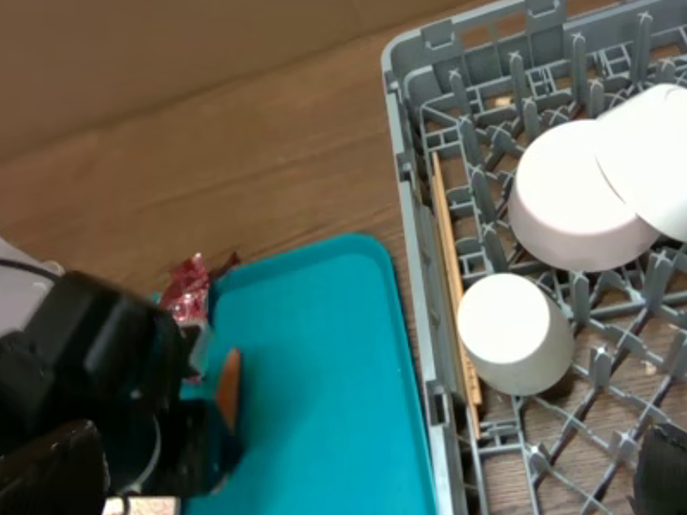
<question>how far from the white cup located at [513, 324] are the gripper tips right now</question>
<answer>25.9 centimeters</answer>
